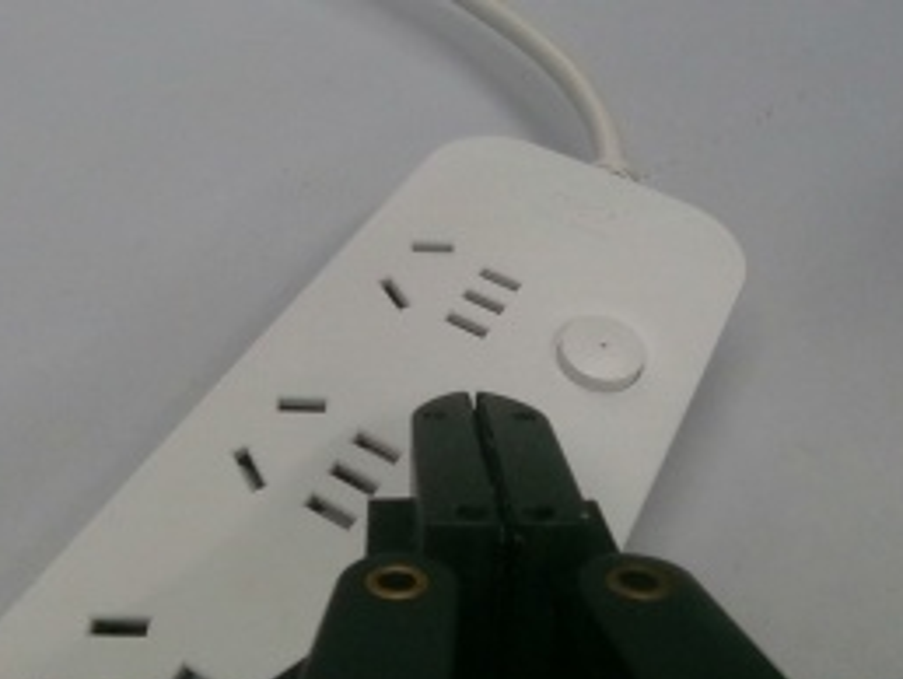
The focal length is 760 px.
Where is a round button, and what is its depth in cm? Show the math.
Pixel: (600, 348)
Endpoints: (558, 353), (645, 353)
Size in pixels = 645 - 558 = 87 px
Real size ≈ 1.5 cm
Distance = focal length · real size / size in pixels = 760 · 1.5 / 87 = 13.1 cm
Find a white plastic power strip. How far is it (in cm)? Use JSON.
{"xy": [533, 285], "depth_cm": 13.5}
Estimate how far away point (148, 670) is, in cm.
9.6
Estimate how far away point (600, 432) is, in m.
0.118
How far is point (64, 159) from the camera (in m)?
0.196
